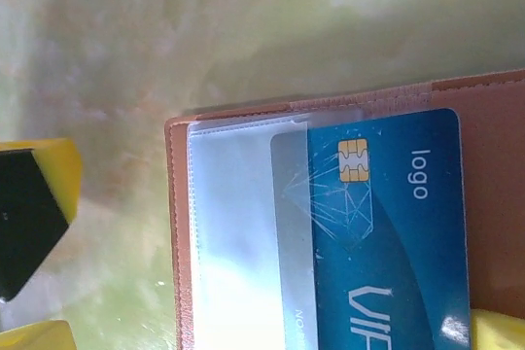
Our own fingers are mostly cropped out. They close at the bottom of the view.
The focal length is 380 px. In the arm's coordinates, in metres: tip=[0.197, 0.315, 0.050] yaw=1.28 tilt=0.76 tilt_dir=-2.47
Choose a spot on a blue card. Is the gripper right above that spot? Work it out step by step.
Blue card: at (388, 272)
Going straight down, the gripper lands at: (308, 307)
Offset right in the picture ≈ 0.024 m
Offset up in the picture ≈ 0.014 m
Picture right, in the arm's axes = (cos(yaw), sin(yaw)) = (cos(1.28), sin(1.28)) = (0.287, 0.958)
Picture up, in the arm's axes = (-sin(yaw), cos(yaw)) = (-0.958, 0.287)
Move = offset right × picture right + offset up × picture up = 0.024 × (0.287, 0.958) + 0.014 × (-0.958, 0.287) = (-0.007, 0.027) m
Target = tip + move = (0.197, 0.315) + (-0.007, 0.027) = (0.190, 0.342) m
Length of the move = √((-0.007)² + 0.027²) = 0.028 m
Lined up (within 0.02 m)? 0.028 ≥ 0.02, so no
